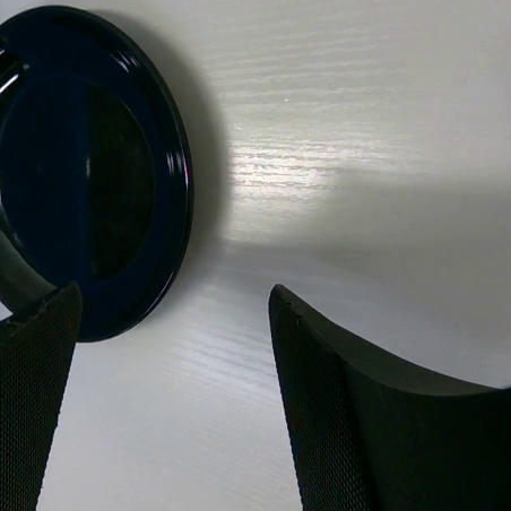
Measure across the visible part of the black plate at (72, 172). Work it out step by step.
Real size: about 14.6 cm
Opposite edges: (55, 6), (85, 342)
Apparent size = sqrt((85 - 55)^2 + (342 - 6)^2) = 337 px
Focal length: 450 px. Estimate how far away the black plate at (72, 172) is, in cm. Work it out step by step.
Depth = focal length * real size / apparent size = 450 * 14.6 / 337 = 19.5 cm
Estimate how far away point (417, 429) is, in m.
0.051
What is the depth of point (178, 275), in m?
0.195
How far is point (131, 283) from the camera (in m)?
0.194
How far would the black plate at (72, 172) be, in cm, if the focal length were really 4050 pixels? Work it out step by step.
Depth = focal length * real size / apparent size = 4050 * 14.6 / 337 = 175.5 cm
